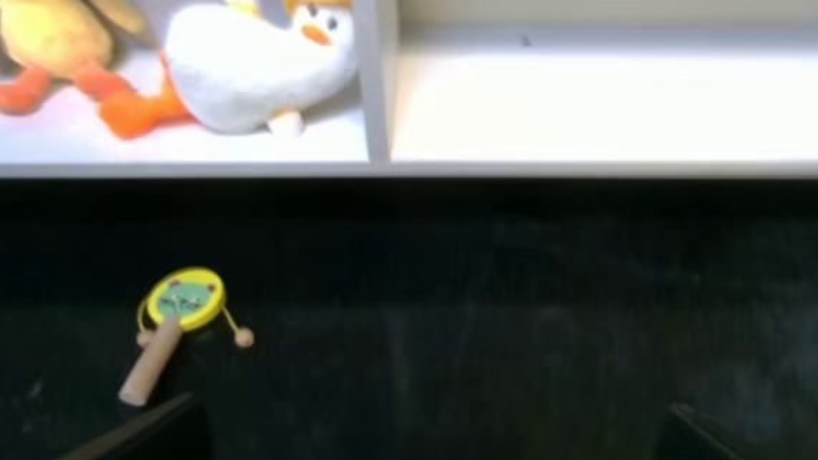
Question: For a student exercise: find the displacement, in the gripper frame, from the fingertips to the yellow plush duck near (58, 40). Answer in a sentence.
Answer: You'd move 25.9 cm to the left, 5.6 cm up and 27.0 cm forward.

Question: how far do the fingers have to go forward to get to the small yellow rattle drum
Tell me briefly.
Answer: Estimated 19.1 cm.

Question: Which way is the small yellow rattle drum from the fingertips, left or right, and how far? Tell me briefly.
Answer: Roughly 17.2 cm to the left.

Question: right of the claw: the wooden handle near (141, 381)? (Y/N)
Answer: N

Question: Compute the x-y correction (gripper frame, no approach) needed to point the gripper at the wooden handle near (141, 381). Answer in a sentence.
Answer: To center the wooden handle near (141, 381) on the tool axis, the gripper moves 17.8 cm to the left and 12.2 cm down.

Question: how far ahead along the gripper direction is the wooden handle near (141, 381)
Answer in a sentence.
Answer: I'd say 13.6 cm.

